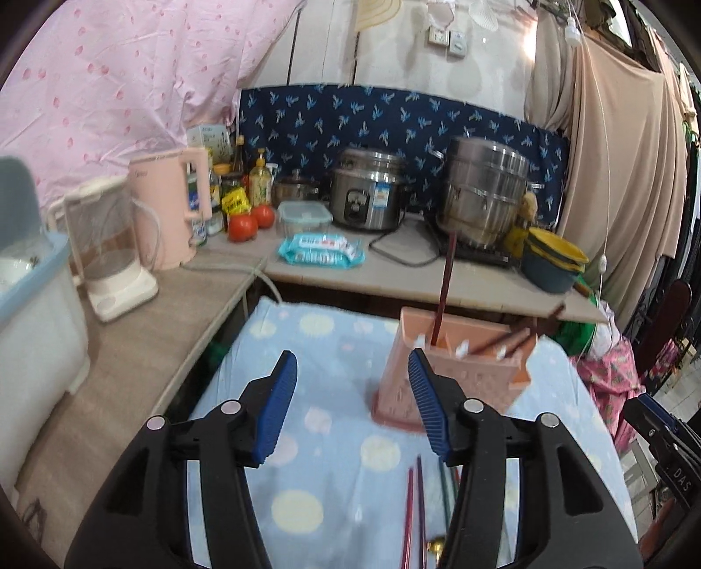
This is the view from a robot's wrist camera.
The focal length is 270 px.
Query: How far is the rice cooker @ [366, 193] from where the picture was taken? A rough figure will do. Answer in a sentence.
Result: From the viewpoint of this photo, the rice cooker @ [366, 193] is 766 mm away.
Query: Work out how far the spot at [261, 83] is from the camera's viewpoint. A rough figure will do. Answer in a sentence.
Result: The spot at [261, 83] is at a depth of 912 mm.
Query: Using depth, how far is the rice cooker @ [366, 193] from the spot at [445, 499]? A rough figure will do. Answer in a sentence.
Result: Measured in 3D, the distance from the rice cooker @ [366, 193] to the spot at [445, 499] is 752 mm.
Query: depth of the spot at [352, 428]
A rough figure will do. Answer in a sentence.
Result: The depth of the spot at [352, 428] is 302 mm.
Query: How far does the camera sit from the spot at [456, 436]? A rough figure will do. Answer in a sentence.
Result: The spot at [456, 436] has a depth from the camera of 65 mm.
